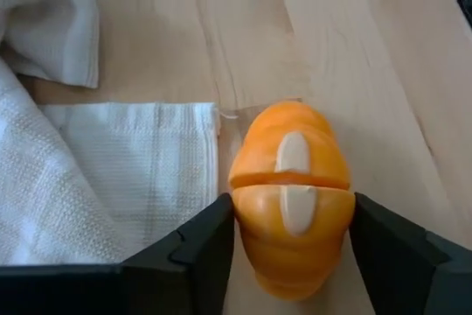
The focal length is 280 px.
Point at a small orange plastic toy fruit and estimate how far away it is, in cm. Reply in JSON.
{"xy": [293, 199], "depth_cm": 8.6}
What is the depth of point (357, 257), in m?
0.10
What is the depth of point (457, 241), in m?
0.12
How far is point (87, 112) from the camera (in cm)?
11.8
